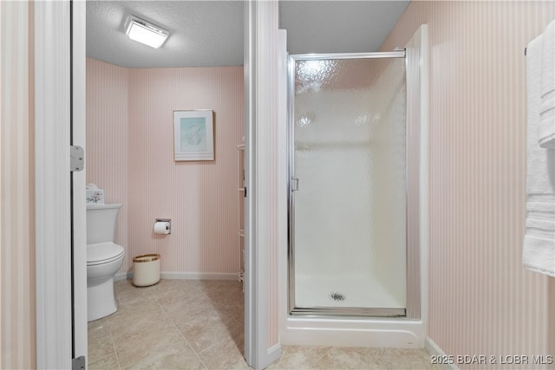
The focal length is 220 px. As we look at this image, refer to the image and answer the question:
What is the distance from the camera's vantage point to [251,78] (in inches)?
47.6

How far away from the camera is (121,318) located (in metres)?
1.69

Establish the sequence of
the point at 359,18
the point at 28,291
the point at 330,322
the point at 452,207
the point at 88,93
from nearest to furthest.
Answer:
the point at 28,291, the point at 452,207, the point at 330,322, the point at 359,18, the point at 88,93

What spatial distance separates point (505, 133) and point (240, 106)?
2100 mm

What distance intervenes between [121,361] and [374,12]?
2.84 metres

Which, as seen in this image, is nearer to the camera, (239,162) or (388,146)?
(388,146)

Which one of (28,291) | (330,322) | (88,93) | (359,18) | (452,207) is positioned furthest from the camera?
(88,93)

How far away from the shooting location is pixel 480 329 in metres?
1.00

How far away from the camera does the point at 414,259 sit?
4.69 feet

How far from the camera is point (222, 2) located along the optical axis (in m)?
1.57

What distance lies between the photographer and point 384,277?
159 cm

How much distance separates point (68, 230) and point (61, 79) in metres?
0.49

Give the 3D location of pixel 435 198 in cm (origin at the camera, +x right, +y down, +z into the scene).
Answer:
(94, 8, 132)

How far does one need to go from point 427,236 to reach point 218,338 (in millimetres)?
1494

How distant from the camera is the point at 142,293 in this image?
6.87 feet

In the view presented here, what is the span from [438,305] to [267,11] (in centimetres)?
192

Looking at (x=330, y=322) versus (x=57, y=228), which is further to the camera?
(x=330, y=322)

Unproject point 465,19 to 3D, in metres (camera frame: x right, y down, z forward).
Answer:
(0.91, -0.80, 1.08)

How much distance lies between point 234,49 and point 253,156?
1469 millimetres

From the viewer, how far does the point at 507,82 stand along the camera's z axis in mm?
876

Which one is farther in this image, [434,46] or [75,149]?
[434,46]

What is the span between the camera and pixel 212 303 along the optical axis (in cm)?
192

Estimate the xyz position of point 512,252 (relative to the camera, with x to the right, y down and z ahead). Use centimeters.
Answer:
(92, 26, 87)
